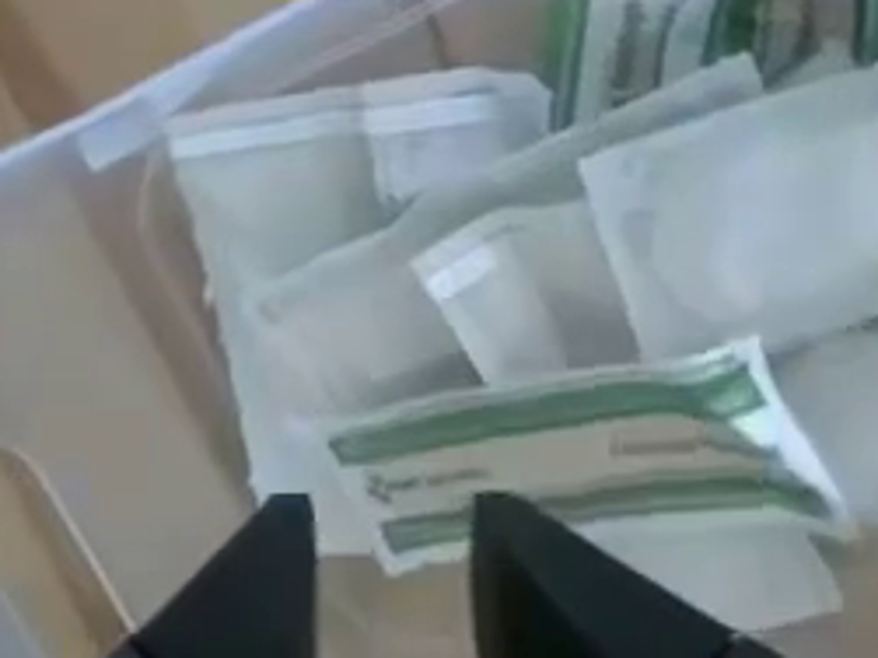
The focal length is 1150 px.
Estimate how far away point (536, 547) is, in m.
0.093
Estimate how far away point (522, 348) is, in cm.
18.3
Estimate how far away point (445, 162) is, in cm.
18.1
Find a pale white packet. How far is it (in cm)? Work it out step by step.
Location: (519, 285)
Edge pixels: (493, 215), (551, 373)
Apparent size = √((551 - 493)² + (373 - 215)²) = 168 px
Actual size ≈ 2.7 cm
Depth = focal length · actual size / apparent size = 1150 · 2.7 / 168 = 18.5 cm
